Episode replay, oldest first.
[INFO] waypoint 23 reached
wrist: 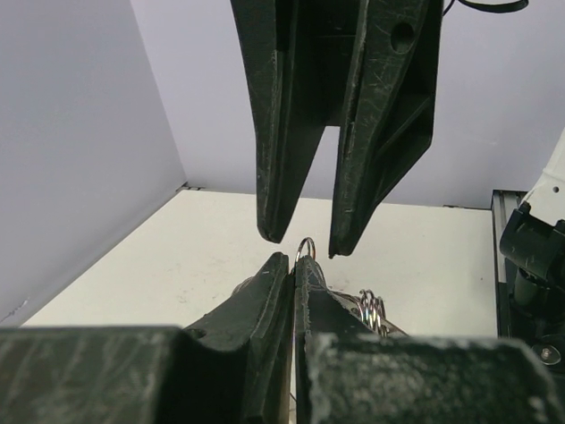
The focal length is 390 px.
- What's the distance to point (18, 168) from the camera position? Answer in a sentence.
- From the viewpoint of this photo, point (18, 168) is 26.1 inches away.
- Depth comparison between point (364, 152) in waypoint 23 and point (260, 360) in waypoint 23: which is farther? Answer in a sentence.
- Of point (364, 152) in waypoint 23 and point (260, 360) in waypoint 23, the more distant from the viewpoint is point (364, 152) in waypoint 23.
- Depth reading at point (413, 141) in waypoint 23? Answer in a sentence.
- Point (413, 141) in waypoint 23 is at a depth of 7.0 inches.
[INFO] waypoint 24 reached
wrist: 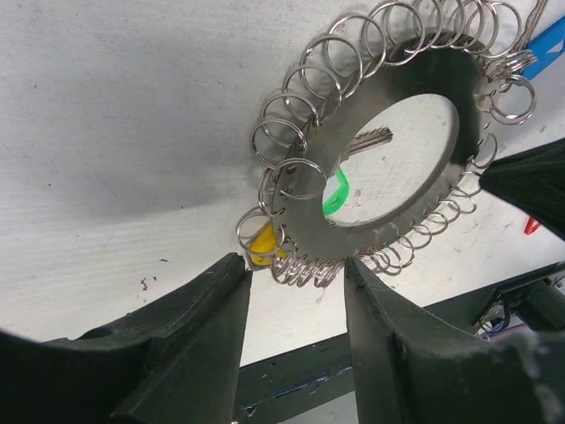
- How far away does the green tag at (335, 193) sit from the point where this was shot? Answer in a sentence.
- In camera coordinates, the green tag at (335, 193) has a depth of 7.9 inches.
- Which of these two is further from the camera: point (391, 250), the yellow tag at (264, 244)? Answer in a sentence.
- Between the yellow tag at (264, 244) and point (391, 250), the one that lies farther from the camera is point (391, 250).
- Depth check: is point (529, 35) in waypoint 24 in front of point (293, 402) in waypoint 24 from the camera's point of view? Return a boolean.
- true
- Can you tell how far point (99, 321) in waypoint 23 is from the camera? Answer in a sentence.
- Measured from the camera, point (99, 321) in waypoint 23 is 24.5 inches away.
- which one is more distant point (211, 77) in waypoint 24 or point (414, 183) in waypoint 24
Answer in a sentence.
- Between point (211, 77) in waypoint 24 and point (414, 183) in waypoint 24, the more distant from the lens is point (414, 183) in waypoint 24.
